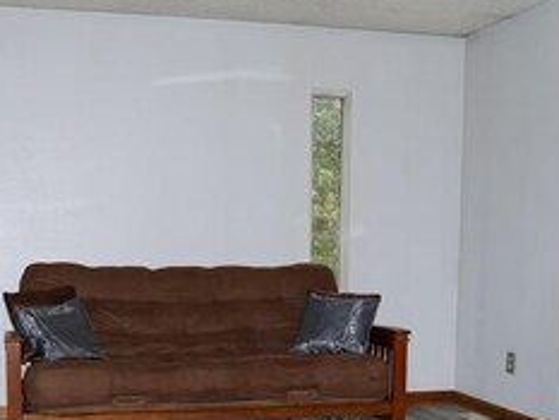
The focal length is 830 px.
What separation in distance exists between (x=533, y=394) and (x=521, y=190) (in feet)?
4.14

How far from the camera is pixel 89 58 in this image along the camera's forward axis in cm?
530

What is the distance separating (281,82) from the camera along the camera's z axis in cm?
572

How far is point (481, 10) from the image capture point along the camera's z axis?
544 cm

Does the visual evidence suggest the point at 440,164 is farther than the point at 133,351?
Yes

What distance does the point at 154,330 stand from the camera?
191 inches

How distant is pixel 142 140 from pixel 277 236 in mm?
1104

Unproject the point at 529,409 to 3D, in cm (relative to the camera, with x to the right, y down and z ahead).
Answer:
(151, 122, 510)

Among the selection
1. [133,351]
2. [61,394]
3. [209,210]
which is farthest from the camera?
[209,210]

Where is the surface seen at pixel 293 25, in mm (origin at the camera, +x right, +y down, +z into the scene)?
(74, -1196, 5711)

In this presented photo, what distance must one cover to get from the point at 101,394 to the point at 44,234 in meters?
1.52

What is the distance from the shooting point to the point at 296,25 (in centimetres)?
571

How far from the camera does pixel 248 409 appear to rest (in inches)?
167

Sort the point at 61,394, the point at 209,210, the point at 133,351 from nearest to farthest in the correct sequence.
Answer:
1. the point at 61,394
2. the point at 133,351
3. the point at 209,210

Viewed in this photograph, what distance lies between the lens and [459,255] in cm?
606

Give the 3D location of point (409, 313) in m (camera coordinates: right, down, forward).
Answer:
(0.90, 0.74, 5.92)

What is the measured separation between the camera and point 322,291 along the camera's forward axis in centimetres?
521

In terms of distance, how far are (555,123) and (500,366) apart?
61.1 inches

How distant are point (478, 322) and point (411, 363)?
0.53 metres

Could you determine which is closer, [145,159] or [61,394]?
[61,394]

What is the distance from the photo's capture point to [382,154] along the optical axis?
5.92 meters

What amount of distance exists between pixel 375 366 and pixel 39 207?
2.31 metres

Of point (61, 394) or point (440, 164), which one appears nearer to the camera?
point (61, 394)
